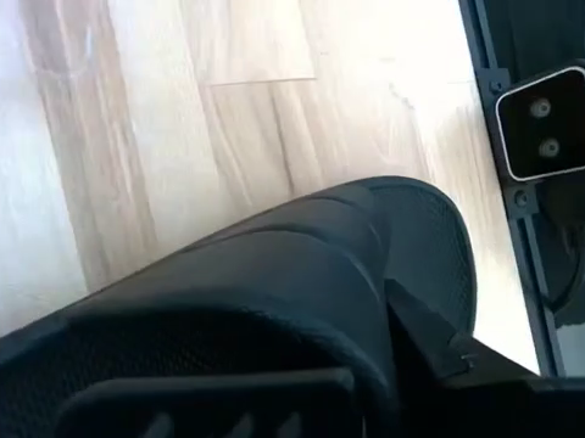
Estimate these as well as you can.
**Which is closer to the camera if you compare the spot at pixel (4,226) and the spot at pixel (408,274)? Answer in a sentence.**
Of the spot at pixel (4,226) and the spot at pixel (408,274), the shallower in depth is the spot at pixel (4,226).

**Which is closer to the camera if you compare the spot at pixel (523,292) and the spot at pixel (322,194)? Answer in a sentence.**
Of the spot at pixel (523,292) and the spot at pixel (322,194), the shallower in depth is the spot at pixel (322,194).

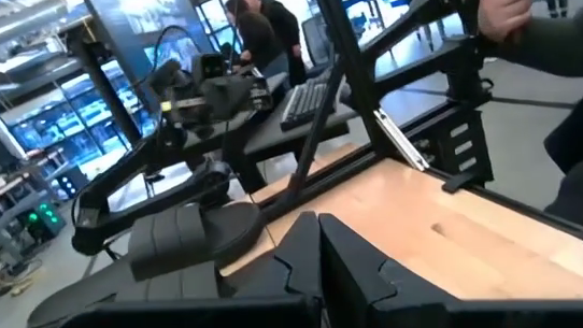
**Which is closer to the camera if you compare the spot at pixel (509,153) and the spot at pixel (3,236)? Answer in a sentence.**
Of the spot at pixel (509,153) and the spot at pixel (3,236), the shallower in depth is the spot at pixel (509,153).

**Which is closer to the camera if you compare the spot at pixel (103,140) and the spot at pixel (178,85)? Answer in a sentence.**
Of the spot at pixel (103,140) and the spot at pixel (178,85), the shallower in depth is the spot at pixel (178,85).

